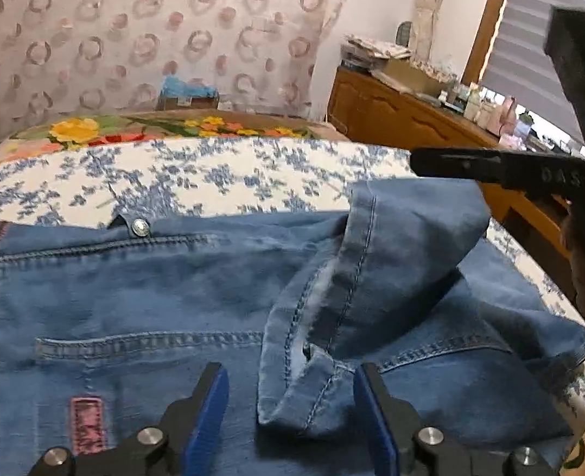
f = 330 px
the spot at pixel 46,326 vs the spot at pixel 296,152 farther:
the spot at pixel 296,152
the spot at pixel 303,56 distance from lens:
197.8 cm
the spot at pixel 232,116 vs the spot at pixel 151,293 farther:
the spot at pixel 232,116
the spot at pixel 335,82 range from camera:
222.8 cm
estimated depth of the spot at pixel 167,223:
18.8 cm
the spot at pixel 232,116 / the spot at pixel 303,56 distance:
94.8 cm
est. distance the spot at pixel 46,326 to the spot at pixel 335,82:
244.4 cm
